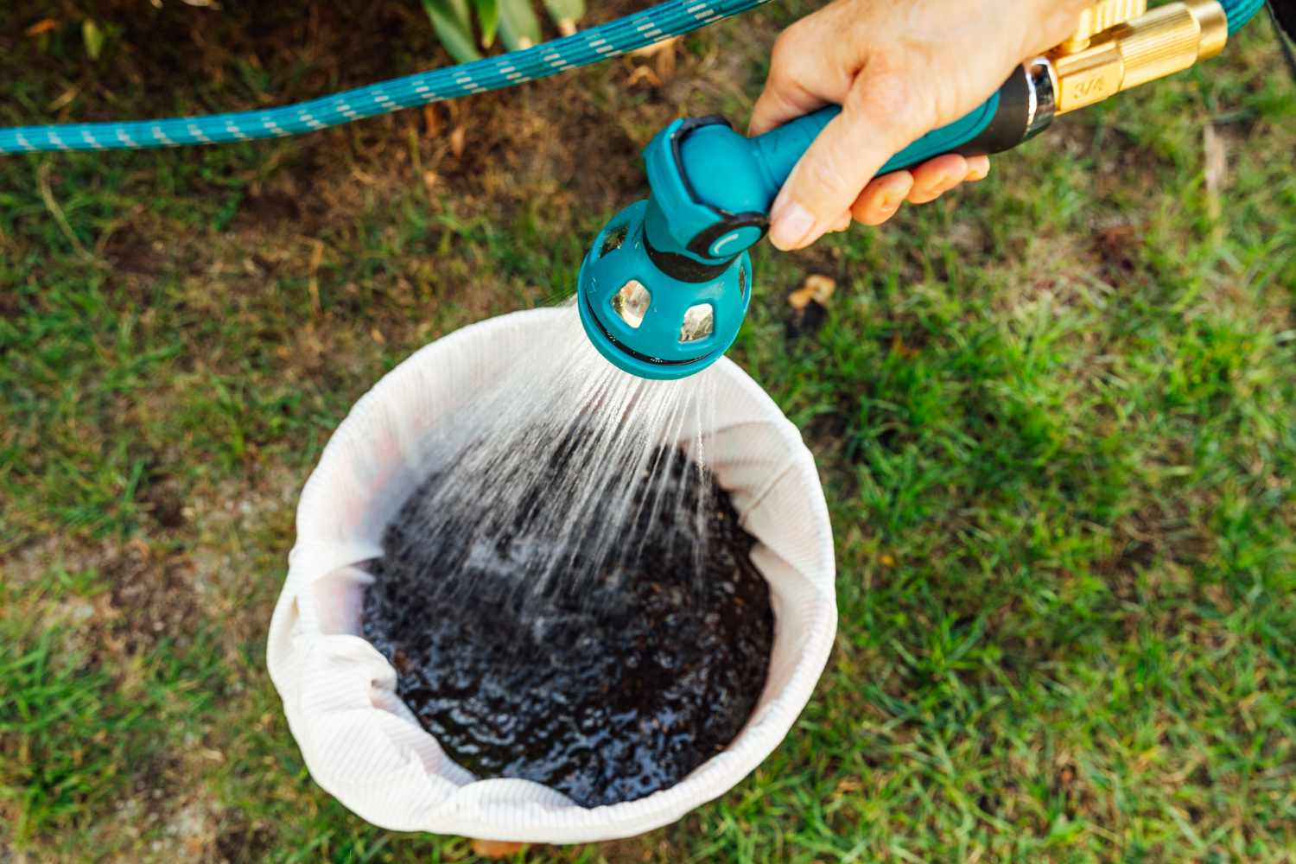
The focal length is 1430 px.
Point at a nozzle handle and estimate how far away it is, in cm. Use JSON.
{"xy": [782, 147], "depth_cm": 54.0}
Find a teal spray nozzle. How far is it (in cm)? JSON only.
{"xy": [725, 214], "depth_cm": 50.7}
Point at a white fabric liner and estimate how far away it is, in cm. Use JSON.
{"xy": [362, 677], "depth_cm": 71.1}
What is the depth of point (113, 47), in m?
0.951
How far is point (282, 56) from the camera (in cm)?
95.7
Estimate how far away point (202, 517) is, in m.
0.872
